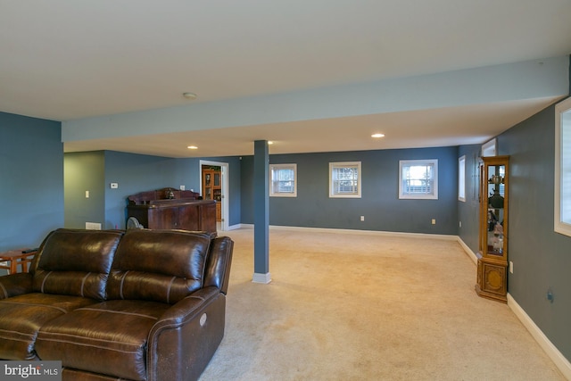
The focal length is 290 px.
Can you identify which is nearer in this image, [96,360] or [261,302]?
[96,360]

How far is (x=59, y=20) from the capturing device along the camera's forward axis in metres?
1.67

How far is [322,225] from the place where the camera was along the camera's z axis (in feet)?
25.5

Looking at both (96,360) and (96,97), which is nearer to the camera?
(96,360)

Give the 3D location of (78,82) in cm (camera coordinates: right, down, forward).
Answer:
(-193, -101, 268)

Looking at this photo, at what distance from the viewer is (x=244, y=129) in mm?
3410

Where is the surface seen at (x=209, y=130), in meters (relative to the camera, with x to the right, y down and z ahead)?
(-0.92, -0.72, 3.46)

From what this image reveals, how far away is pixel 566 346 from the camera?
205 centimetres

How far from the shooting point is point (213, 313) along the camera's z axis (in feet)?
7.07

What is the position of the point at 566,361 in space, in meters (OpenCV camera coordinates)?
(1.99, 1.21, 2.02)

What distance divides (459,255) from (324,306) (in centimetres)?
343

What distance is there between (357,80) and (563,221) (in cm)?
195

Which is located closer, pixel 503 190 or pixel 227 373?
pixel 227 373

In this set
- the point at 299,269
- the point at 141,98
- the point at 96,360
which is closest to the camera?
the point at 96,360

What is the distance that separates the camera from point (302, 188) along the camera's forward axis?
7.96 metres

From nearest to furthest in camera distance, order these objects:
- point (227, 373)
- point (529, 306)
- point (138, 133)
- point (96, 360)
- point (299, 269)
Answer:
point (96, 360) → point (227, 373) → point (529, 306) → point (138, 133) → point (299, 269)

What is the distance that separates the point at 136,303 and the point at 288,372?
123cm

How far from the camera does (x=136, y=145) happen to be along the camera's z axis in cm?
473

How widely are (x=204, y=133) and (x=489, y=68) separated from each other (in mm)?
2993

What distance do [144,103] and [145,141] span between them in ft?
3.20

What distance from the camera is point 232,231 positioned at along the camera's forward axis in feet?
26.2

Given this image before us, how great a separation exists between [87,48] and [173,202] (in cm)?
422

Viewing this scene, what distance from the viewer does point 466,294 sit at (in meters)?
3.48
